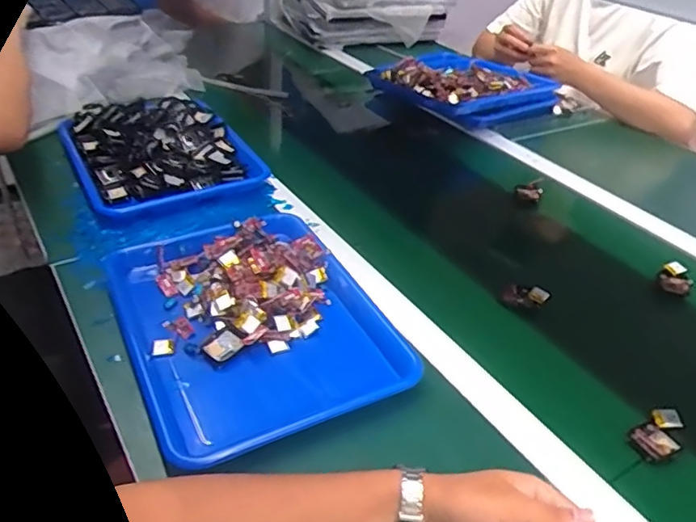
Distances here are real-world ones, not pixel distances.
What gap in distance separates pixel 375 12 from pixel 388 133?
1.348 ft

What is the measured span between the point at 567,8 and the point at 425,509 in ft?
3.885

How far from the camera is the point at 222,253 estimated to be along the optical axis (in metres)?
0.653

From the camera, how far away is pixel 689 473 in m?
0.516

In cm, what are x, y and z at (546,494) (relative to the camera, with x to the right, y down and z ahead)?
(13.8, 16.3, 41.9)

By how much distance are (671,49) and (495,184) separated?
411 millimetres

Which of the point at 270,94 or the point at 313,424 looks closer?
the point at 313,424

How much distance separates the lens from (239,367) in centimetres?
59.8

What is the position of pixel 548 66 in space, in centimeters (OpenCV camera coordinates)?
(38.2, -37.1, 114.8)

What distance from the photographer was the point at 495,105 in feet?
3.450

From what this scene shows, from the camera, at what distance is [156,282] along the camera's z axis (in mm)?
682

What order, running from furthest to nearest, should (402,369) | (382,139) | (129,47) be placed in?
(382,139), (129,47), (402,369)

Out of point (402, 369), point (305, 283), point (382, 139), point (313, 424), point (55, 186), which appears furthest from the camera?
point (382, 139)

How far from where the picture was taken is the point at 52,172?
0.909m

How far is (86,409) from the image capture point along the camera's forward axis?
0.787 meters

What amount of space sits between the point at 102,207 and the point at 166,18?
130.6 cm

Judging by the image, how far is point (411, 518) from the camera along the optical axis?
0.421 meters

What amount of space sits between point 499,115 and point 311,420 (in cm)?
73.7

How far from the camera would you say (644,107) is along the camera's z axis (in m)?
1.147

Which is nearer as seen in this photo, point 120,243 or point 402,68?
point 120,243

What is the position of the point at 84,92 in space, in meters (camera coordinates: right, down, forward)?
(-0.434, -0.277, 0.990)

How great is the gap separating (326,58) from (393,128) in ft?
1.162

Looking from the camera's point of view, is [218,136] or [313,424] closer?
[313,424]
